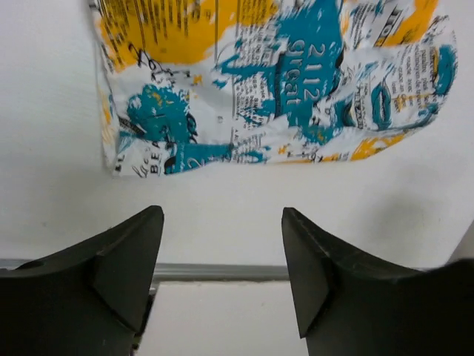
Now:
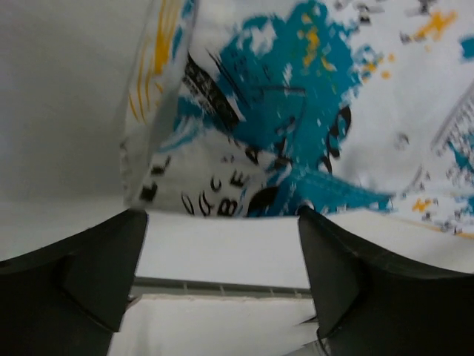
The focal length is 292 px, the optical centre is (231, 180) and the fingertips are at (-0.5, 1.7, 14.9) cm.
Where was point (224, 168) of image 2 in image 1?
[147, 153]
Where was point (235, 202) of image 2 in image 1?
[156, 166]
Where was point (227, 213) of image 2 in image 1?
[154, 171]
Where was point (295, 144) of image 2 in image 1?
[173, 135]
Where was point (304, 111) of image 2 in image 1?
[169, 121]
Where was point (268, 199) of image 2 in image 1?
[172, 162]
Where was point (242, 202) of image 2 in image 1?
[160, 165]
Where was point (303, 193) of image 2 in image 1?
[187, 155]
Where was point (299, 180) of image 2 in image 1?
[183, 150]
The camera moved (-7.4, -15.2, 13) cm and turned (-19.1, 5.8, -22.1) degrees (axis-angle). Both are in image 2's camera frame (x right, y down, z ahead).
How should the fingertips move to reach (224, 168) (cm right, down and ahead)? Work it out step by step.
Match in image 1: (147, 153)
Lens distortion: small
With the camera's turn undone = (147, 153) rotated by (19.1, -5.8, 22.1) degrees = (142, 5)
Shift in y = 5 − 168 = -163 px
Pixels from centre = 5 − 180 = -175 px
Depth = (focal length × move down − pixels from centre × move ahead) / shift = (292 × (-15.2) − (-175) × 13) / (-163) = (-4438.4 − (-2275)) / (-163) = -2163.4 / (-163) = 13.3 cm
Right of the camera = (x − centre x) × depth / focal length = (224 − 231) × 13.3 / 292 = -0.3 cm
Down from the camera = (y − centre y) × depth / focal length = (168 − 180) × 13.3 / 292 = -0.5 cm
From the fingertips = (right, down, depth) − fingertips = (-0.3, -0.5, 13.3) − (-0.5, 1.7, 14.9) = (0.2, -2.2, -1.6) cm
If I closed now, would that point be between the fingertips? no
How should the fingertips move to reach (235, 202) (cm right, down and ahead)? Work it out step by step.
Match in image 1: (156, 166)
Lens distortion: small
With the camera's turn undone = (156, 166) rotated by (19.1, -5.8, 22.1) degrees = (148, 25)
Shift in y = 25 − 202 = -177 px
Pixels from centre = 25 − 180 = -155 px
Depth = (focal length × move down − pixels from centre × move ahead) / shift = (292 × (-15.2) − (-155) × 13) / (-177) = (-4438.4 − (-2015)) / (-177) = -2423.4 / (-177) = 13.7 cm
Right of the camera = (x − centre x) × depth / focal length = (235 − 231) × 13.7 / 292 = 0.2 cm
Down from the camera = (y − centre y) × depth / focal length = (202 − 180) × 13.7 / 292 = 1.0 cm
From the fingertips = (right, down, depth) − fingertips = (0.2, 1.0, 13.7) − (-0.5, 1.7, 14.9) = (0.7, -0.7, -1.2) cm
If I closed now, would that point be between the fingertips? maybe
